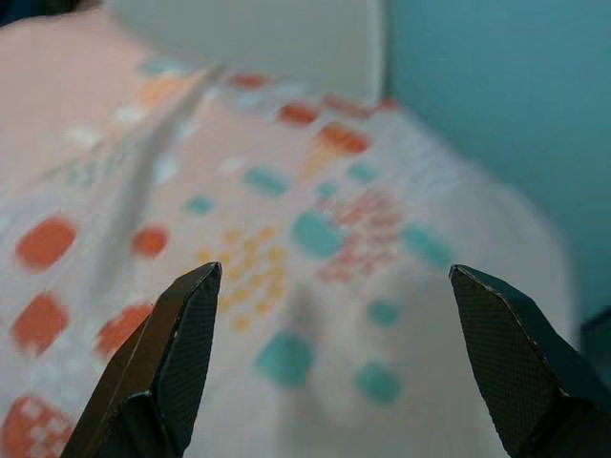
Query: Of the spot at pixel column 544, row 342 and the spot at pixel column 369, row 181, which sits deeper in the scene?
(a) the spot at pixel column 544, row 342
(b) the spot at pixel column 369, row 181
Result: b
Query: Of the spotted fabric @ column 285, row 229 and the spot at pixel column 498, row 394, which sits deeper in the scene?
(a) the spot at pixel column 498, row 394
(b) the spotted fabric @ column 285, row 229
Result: b
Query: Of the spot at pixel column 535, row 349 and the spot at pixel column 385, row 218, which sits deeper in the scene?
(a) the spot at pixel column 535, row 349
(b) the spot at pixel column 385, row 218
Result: b
